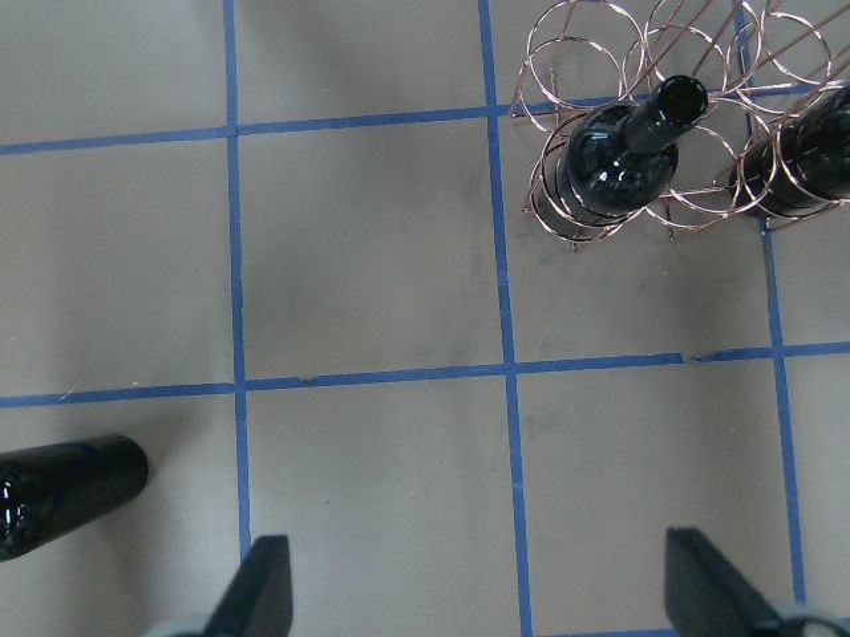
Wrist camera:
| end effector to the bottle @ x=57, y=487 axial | 0.260 metres |
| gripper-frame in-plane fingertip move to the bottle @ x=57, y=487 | Left by 0.271 metres, down by 0.084 metres |
